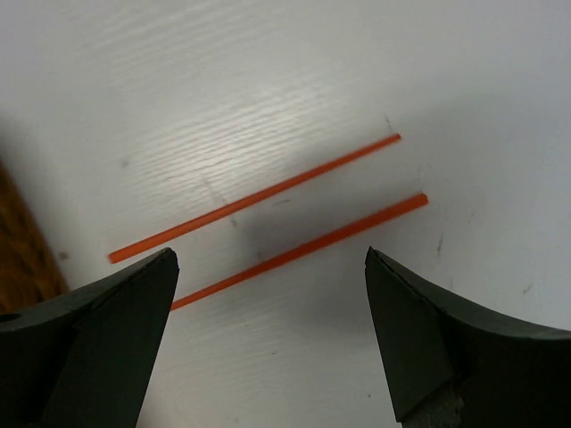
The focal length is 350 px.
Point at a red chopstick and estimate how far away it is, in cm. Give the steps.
Position in the image: (136, 249)
Edge pixels: (110, 259), (399, 137)
Span in pixels = sqrt((399 - 110)**2 + (259 - 137)**2) = 314 px
Physical span ~ 19.0 cm
Depth = focal length * physical span / span in pixels = 350 * 19.0 / 314 = 21.2 cm
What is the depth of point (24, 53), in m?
0.20
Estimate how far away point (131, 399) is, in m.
0.11
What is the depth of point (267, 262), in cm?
21.4
